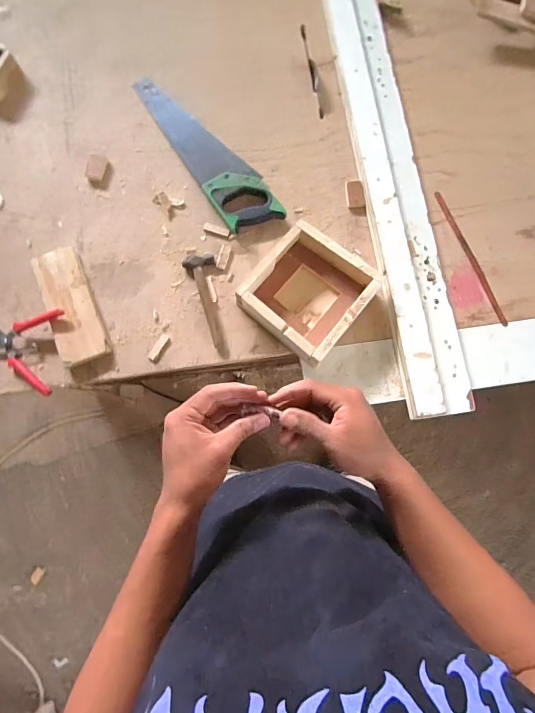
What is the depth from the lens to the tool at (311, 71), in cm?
83.2
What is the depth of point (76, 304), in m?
0.686
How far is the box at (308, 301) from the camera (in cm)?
69.3
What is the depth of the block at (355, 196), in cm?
76.3
